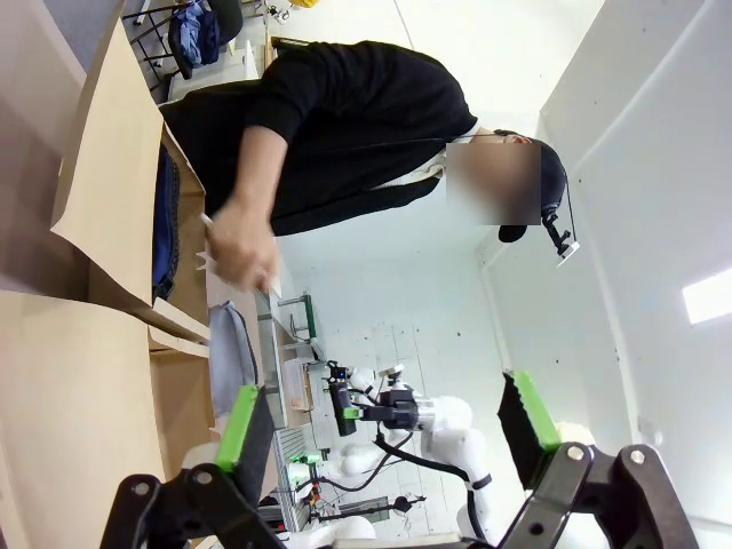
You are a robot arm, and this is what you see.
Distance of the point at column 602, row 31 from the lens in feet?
The camera is 6.8ft from the point at column 602, row 31.
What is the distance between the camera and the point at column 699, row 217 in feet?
Approximately 5.3ft.
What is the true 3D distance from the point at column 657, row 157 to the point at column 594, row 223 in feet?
Approximately 2.4ft.
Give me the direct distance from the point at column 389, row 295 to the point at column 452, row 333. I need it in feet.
They're about 2.4ft apart.
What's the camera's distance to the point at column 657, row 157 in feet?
The depth is 6.2ft.
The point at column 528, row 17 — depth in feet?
Roughly 7.3ft from the viewpoint.
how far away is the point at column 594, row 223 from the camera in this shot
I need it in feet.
Roughly 8.3ft.
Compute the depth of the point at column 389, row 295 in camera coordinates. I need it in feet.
13.3ft.
